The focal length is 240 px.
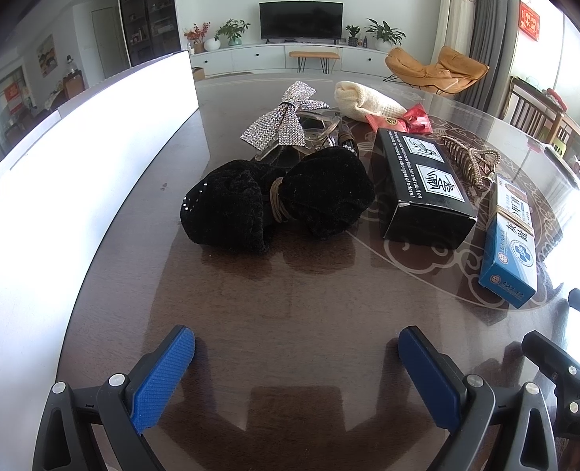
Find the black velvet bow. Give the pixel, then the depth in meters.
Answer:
[277, 200], 0.125 meters

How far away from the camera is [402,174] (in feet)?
0.437

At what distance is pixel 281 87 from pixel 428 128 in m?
0.265

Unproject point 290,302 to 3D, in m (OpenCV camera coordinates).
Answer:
(0.000, 0.035, 0.124)

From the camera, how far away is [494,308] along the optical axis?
0.110 metres

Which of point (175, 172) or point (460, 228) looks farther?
point (175, 172)

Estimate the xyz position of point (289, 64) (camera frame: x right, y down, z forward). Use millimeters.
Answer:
(-12, -1858, 2139)

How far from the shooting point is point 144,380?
0.194 feet

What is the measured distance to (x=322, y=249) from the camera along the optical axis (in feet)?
0.482

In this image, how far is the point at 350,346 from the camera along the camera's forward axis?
107 mm

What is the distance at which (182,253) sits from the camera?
14.8 centimetres

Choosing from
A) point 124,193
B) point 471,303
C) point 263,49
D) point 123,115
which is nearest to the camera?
point 471,303

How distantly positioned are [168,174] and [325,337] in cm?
20.1

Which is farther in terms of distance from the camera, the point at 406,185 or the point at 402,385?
the point at 406,185

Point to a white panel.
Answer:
(83, 151)

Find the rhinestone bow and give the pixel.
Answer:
(285, 119)

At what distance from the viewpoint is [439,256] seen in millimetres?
138

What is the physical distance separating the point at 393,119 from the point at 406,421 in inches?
10.33

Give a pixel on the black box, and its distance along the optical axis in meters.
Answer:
(423, 190), 0.124 meters

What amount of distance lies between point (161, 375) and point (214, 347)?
0.137 ft

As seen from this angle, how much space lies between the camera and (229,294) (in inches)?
5.05
